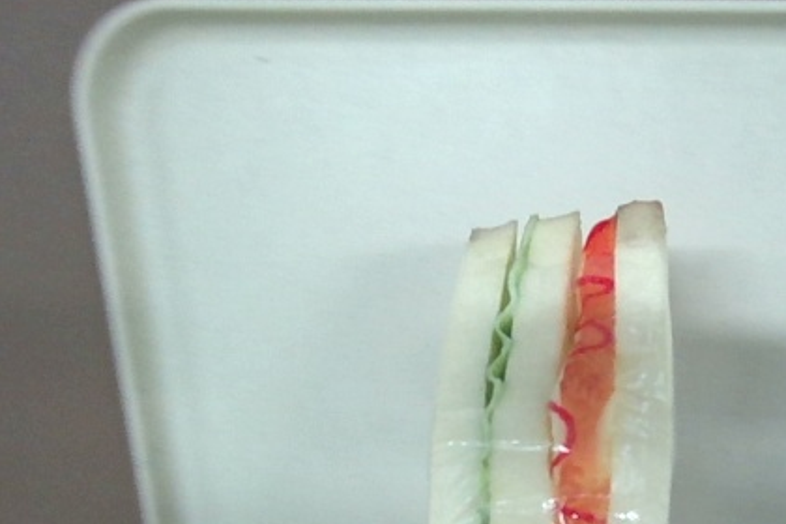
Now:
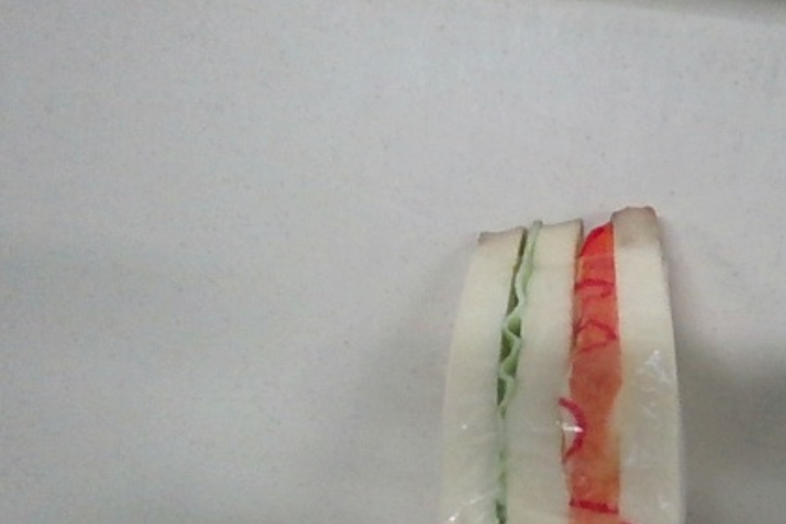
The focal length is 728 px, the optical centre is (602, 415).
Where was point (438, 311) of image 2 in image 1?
hidden
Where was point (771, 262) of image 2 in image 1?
out of view
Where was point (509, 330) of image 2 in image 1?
moved
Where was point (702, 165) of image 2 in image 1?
[765, 162]
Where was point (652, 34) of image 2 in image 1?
[717, 57]
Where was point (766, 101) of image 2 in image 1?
out of view
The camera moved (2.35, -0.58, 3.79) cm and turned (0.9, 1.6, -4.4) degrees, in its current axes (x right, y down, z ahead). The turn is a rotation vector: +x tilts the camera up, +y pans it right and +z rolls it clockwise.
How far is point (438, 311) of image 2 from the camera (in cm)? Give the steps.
In image 1: hidden, so can't triangulate
Estimated depth ~ 19.6 cm
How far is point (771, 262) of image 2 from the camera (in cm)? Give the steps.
In image 1: out of view, so can't triangulate
Estimated depth ~ 18.9 cm
